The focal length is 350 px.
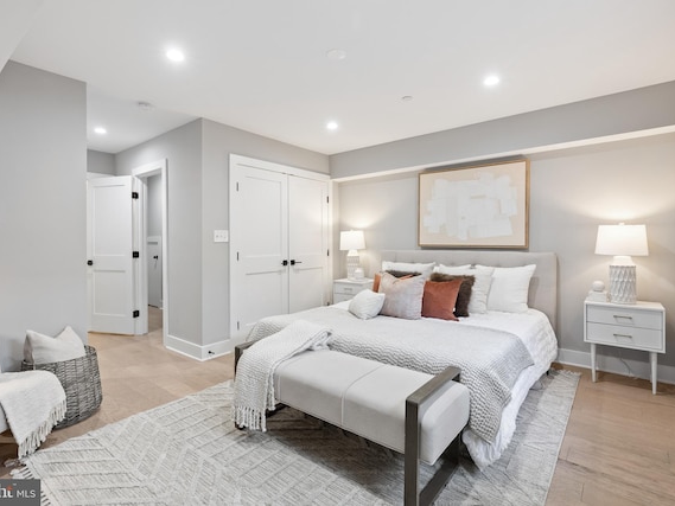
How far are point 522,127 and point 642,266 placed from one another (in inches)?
64.6

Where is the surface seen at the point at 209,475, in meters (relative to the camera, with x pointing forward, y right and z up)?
(1.84, -0.67, -1.17)

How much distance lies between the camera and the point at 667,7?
191 centimetres

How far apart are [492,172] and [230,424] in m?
3.44

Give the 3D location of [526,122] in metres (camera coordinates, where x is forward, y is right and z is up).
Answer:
(3.45, 1.85, 1.28)

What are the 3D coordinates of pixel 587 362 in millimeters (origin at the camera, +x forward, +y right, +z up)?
(3332, 2370, -1033)

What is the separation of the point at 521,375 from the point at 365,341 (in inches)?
40.9

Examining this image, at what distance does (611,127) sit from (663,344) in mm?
1808

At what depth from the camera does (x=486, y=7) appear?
190cm

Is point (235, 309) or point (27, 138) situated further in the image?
point (235, 309)

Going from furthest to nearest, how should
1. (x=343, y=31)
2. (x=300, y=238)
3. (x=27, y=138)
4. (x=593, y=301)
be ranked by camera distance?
1. (x=300, y=238)
2. (x=593, y=301)
3. (x=27, y=138)
4. (x=343, y=31)

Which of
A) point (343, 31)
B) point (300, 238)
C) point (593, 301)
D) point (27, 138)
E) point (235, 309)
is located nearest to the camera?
point (343, 31)

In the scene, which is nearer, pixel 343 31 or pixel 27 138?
pixel 343 31

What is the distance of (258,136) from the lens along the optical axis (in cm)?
417

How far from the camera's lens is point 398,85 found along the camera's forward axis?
2.86 metres

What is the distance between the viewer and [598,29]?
2.09 m

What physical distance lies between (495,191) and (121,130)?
421cm

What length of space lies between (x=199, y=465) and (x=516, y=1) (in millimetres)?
3010

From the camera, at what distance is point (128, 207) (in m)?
4.60

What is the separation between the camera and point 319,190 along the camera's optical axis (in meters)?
4.99

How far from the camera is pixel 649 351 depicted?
109 inches

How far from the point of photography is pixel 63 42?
2.25 meters

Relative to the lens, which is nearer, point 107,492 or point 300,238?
point 107,492
